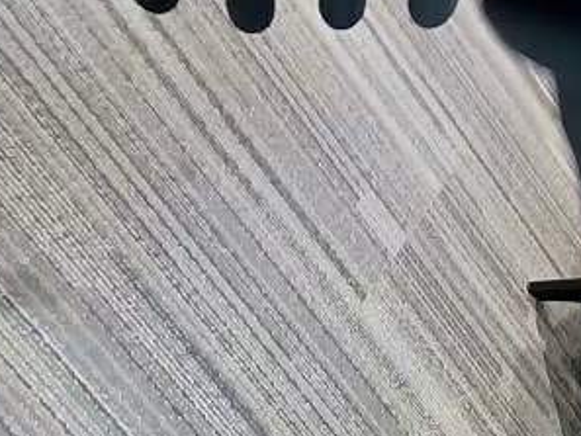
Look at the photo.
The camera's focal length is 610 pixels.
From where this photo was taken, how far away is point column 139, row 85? Looks like 18.2 inches.
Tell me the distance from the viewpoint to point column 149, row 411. I'd estimate 15.3 inches.
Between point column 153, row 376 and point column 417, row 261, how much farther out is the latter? About 8.7 inches.
